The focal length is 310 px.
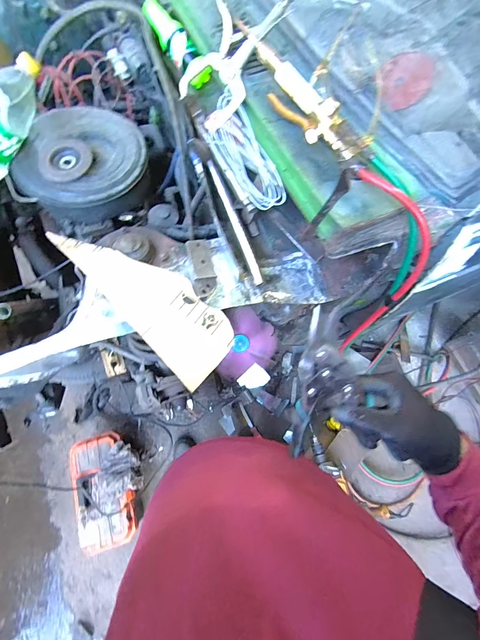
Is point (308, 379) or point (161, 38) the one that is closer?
point (308, 379)

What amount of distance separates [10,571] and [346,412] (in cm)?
168.2

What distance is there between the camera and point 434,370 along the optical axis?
1.57 meters

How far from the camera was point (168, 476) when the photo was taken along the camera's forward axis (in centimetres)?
55.8

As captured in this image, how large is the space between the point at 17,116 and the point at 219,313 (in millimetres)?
502

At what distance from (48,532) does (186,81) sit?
168.4 cm

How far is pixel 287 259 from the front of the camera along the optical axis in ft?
2.07

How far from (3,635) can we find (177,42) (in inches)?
79.65

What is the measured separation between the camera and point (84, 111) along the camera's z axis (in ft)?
2.09

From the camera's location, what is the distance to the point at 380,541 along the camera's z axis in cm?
27.4

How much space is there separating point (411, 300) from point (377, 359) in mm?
409

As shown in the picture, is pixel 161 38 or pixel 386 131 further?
pixel 161 38

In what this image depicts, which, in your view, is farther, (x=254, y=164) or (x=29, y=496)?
(x=29, y=496)

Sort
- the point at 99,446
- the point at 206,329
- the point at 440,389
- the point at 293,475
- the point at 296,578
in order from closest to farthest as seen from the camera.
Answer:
the point at 296,578 < the point at 293,475 < the point at 206,329 < the point at 99,446 < the point at 440,389

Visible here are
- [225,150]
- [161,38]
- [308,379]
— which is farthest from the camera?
[161,38]

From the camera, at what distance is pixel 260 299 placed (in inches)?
21.87

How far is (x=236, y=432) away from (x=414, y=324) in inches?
43.57

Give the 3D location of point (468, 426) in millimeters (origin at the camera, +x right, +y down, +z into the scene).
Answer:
(1156, 537, 1544)

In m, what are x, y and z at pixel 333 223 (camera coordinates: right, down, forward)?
(0.161, -0.166, 0.525)

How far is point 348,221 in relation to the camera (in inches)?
20.21

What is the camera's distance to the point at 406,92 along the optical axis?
521 millimetres

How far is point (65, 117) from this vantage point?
629 millimetres

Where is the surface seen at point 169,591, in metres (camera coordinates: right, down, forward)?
(-0.058, 0.223, 0.251)
